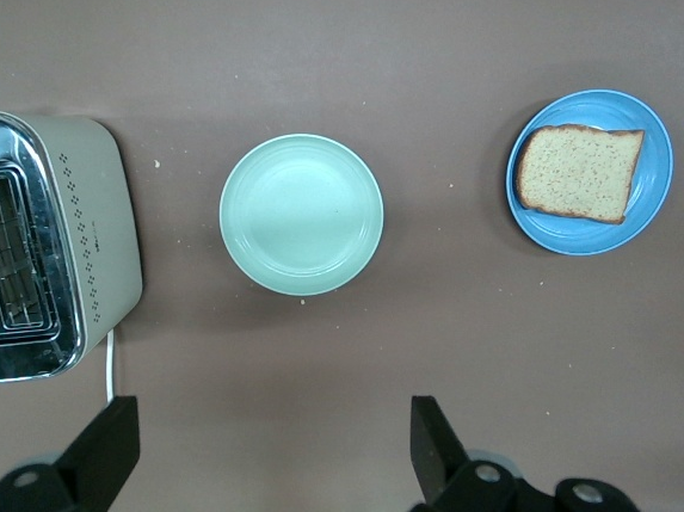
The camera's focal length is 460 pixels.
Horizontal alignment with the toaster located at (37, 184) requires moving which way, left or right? Left.
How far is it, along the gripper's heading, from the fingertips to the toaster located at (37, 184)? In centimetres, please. About 24 centimetres, forward only.
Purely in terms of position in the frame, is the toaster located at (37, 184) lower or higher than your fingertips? In the frame, the toaster located at (37, 184) appears higher than the fingertips.
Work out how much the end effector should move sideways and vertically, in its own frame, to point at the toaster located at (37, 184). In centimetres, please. You'd move 22 centimetres left and 8 centimetres up.
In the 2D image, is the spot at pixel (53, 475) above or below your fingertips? In the 2D image, the spot at pixel (53, 475) is below the fingertips.
